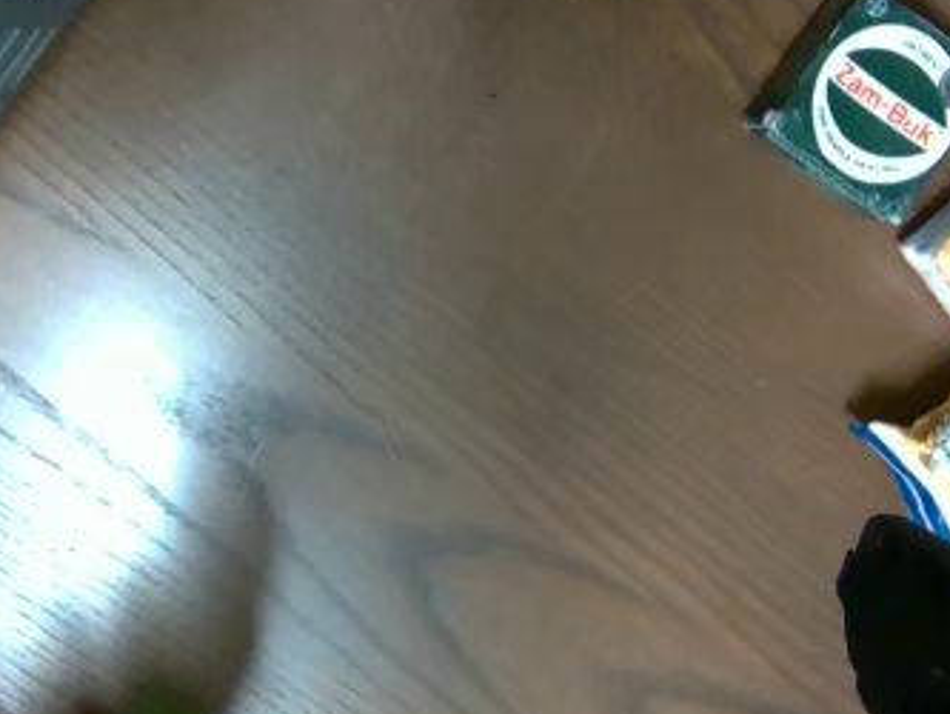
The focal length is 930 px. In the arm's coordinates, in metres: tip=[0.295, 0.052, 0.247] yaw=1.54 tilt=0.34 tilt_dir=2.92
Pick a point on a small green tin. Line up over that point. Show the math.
Small green tin: at (868, 104)
Where the gripper would land: (339, 250)
Error right in the picture ≈ 0.185 m
Error up in the picture ≈ 0.058 m
Picture right, in the arm's axes = (cos(yaw), sin(yaw)) = (cos(1.54), sin(1.54)) = (0.031, 1.000)
Picture up, in the arm's axes = (-sin(yaw), cos(yaw)) = (-1.000, 0.031)
Move = error right · picture right + error up · picture up = 0.185 · (0.031, 1.000) + 0.058 · (-1.000, 0.031) = (-0.052, 0.187) m
Goal = tip + move = (0.295, 0.052) + (-0.052, 0.187) = (0.243, 0.239) m
Distance to move = √((-0.052)² + 0.187²) = 0.194 m
Lined up before moving (within 0.02 m)? 0.194 ≥ 0.02, so no
